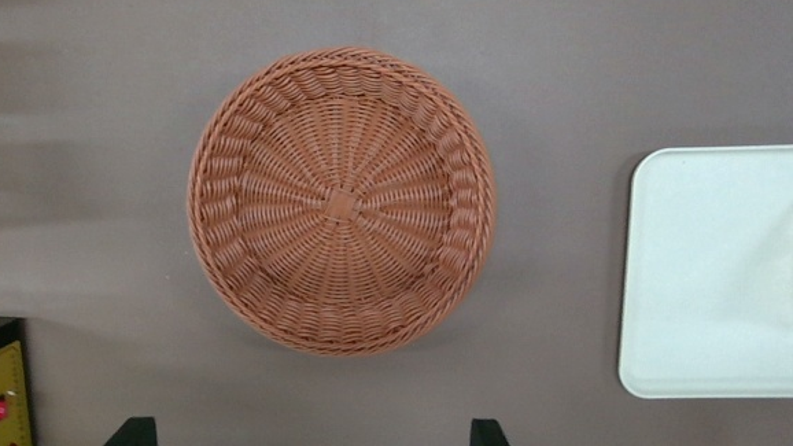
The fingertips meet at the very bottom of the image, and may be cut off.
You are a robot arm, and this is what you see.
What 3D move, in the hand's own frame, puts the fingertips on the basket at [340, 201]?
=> left by 0.3 cm / up by 4.3 cm / forward by 39.6 cm
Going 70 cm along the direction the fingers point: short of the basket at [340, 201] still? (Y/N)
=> N
